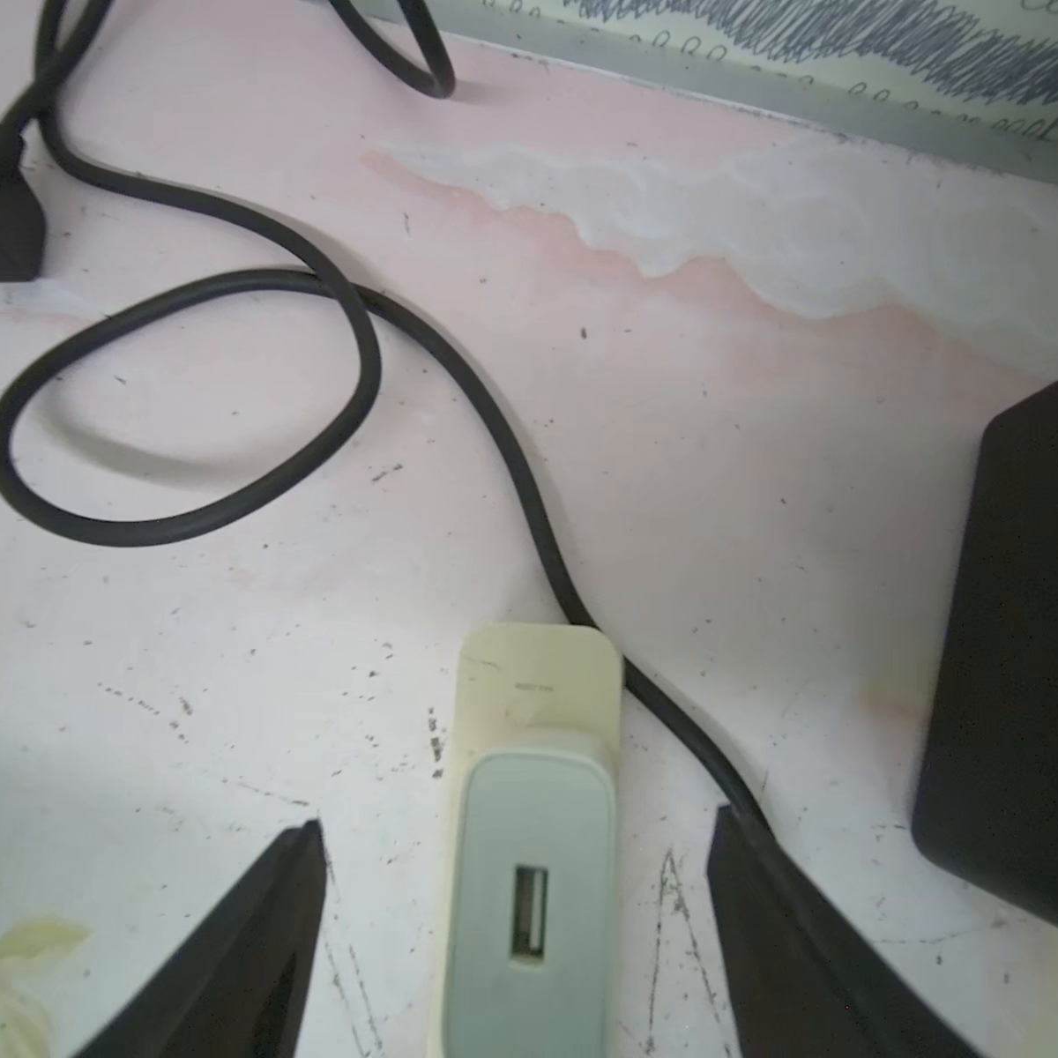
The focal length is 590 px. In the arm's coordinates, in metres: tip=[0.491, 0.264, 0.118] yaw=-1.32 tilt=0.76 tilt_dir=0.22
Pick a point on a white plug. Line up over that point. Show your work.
White plug: pixel (537, 897)
Spot straight below the gripper: (515, 855)
Offset right in the picture ~ 0.004 m
Offset up in the picture ~ -0.006 m
Picture right, in the arm's axes = (cos(yaw), sin(yaw)) = (cos(-1.32), sin(-1.32)) = (0.248, -0.969)
Picture up, in the arm's axes = (-sin(yaw), cos(yaw)) = (0.969, 0.248)
Move = offset right * picture right + offset up * picture up = 0.004 * (0.248, -0.969) + (-0.006) * (0.969, 0.248) = (-0.005, -0.005) m
Target = tip + move = (0.491, 0.264) + (-0.005, -0.005) = (0.486, 0.259) m
Length of the move = sqrt((-0.005)**2 + (-0.005)**2) = 0.007 m
Lined up already (within 0.02 m)? 0.007 < 0.02, so yes
